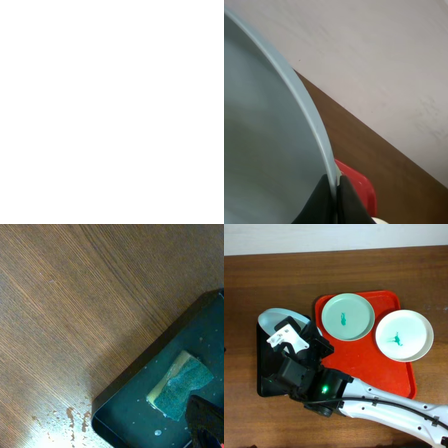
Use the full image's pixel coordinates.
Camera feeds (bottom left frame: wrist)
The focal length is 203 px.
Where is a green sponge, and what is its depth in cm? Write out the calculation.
Position in the image: (181, 385)
Edges: (159, 410), (199, 361)
Span in pixels = √((199 - 159)² + (410 - 361)²) = 63 px
Real span ≈ 9.1 cm
Depth = focal length × real span / span in pixels = 203 × 9.1 / 63 = 29.3 cm
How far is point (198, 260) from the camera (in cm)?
28.4
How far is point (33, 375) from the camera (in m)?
0.287
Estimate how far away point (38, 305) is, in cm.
26.8
